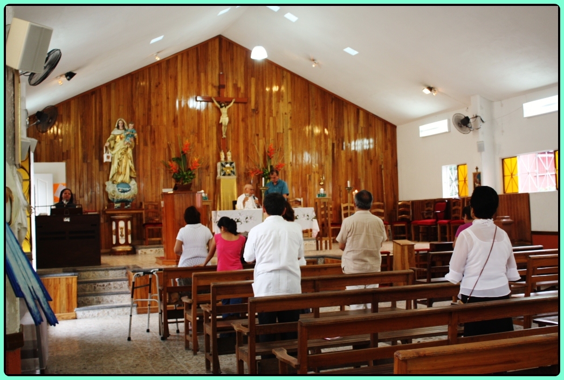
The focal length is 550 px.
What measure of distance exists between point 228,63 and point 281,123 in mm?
1834

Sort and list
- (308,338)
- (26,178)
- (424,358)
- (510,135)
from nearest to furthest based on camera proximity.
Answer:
(424,358), (308,338), (26,178), (510,135)

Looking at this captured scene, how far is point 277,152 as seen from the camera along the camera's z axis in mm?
12859

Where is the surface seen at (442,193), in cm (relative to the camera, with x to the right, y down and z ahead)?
(359, 8, 1226)

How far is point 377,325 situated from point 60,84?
8095 mm

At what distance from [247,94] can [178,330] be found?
26.1ft

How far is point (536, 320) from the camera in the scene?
3299mm

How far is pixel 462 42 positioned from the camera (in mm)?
9234

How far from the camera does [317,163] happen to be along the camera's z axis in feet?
43.2

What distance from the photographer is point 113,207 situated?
1098cm

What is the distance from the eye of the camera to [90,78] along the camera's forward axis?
10.3m

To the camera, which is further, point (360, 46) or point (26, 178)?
point (360, 46)

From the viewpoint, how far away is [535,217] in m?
9.84

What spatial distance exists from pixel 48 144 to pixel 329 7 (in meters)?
6.18

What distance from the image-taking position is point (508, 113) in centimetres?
1066

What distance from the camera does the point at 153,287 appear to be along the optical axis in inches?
290

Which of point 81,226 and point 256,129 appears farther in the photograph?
point 256,129

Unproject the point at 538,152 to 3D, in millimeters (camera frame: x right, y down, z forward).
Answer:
(4645, -684, 9938)

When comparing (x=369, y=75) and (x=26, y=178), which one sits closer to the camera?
(x=26, y=178)

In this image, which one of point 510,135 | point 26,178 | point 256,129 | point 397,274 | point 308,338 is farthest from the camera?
point 256,129

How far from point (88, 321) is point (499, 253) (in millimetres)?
5418

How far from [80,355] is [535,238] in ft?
26.4

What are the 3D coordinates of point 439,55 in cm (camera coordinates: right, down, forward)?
(286, -244, 993)
